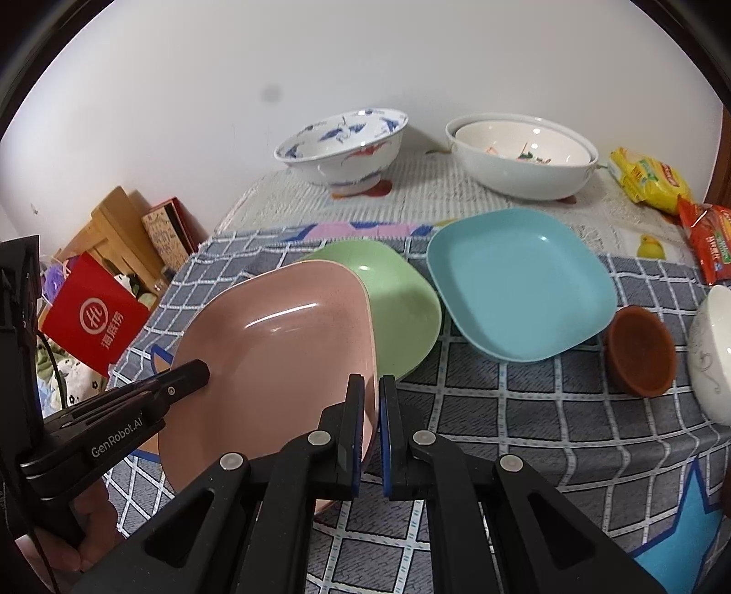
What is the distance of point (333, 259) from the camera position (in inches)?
9.83

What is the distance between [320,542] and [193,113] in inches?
26.68

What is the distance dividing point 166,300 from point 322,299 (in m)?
0.278

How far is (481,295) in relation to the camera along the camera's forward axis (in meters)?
0.212

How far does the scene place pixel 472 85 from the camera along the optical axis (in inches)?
11.64

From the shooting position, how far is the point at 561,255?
207 mm

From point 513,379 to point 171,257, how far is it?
844 mm

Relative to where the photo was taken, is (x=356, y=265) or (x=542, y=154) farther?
(x=542, y=154)

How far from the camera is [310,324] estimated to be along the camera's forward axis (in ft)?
0.595

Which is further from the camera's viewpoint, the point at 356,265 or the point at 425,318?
the point at 356,265

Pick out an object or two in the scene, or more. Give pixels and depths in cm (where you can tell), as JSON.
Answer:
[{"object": "small brown bowl", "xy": [640, 349]}, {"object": "green plate", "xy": [392, 301], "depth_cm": 21.4}, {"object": "pink plate", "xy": [278, 365], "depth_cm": 17.1}, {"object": "red bag", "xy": [95, 315]}, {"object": "checked tablecloth", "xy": [525, 411], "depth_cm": 15.5}, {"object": "blue plate", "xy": [516, 283], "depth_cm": 21.1}]

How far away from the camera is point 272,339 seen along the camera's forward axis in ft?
0.608

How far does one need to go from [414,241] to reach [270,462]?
0.742 feet

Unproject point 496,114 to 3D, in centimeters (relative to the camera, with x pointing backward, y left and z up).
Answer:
(-31.6, -18.7, 29.5)

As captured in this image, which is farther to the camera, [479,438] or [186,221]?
[186,221]

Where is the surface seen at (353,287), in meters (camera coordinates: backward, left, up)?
(-0.158, 0.010, 0.013)

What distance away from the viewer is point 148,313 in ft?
1.909

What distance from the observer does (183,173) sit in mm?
498
